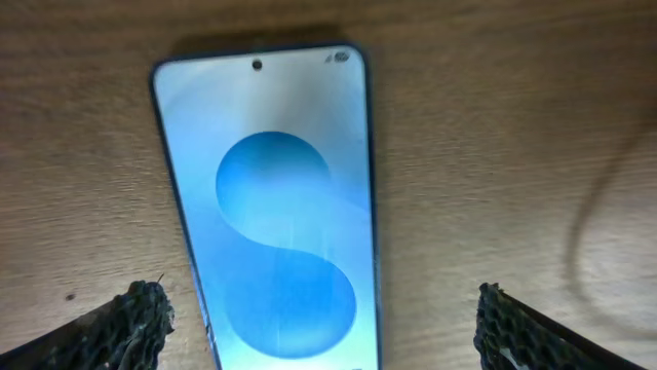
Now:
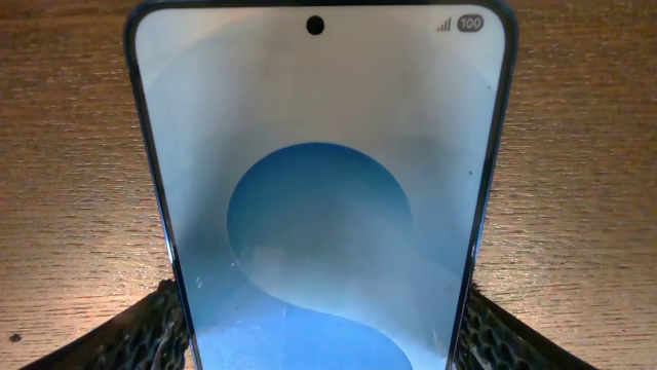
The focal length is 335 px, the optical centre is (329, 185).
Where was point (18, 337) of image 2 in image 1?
[72, 297]
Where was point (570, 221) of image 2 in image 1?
[443, 172]
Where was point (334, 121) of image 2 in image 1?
[283, 117]
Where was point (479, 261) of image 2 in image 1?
[391, 205]
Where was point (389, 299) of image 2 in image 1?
[332, 232]
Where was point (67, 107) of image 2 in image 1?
[117, 122]
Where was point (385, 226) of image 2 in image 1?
[322, 180]
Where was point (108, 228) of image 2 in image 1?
[140, 204]
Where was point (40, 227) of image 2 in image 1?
[93, 207]
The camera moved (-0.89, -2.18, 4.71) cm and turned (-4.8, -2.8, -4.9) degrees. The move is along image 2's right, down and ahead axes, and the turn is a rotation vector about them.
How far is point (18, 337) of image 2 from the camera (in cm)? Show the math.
Same point in image 1: (72, 297)
Lens distortion: small
Corrected for the turn = (72, 297) rotated by (4.8, 2.8, 4.9) degrees = (95, 243)
Disparity in y = 243 − 337 = -94 px
Pixels from centre = 243 − 185 = 58 px
Depth = (focal length × move down − pixels from centre × move ahead) / disparity = (335 × (-2.18) − 58 × 4.71) / (-94) = (-730.3 − 273.18) / (-94) = -1003.48 / (-94) = 10.7 cm
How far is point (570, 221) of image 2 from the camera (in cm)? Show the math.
Same point in image 1: (443, 172)
Lens distortion: small
Corrected for the turn = (443, 172) rotated by (4.8, 2.8, 4.9) degrees = (464, 154)
Disparity in x = 464 − 570 = -106 px
Pixels from centre = 464 − 329 = 135 px
Depth = (focal length × move right − pixels from centre × move ahead) / disparity = (335 × (-0.89) − 135 × 4.71) / (-106) = (-298.15 − 635.85) / (-106) = -934 / (-106) = 8.8 cm
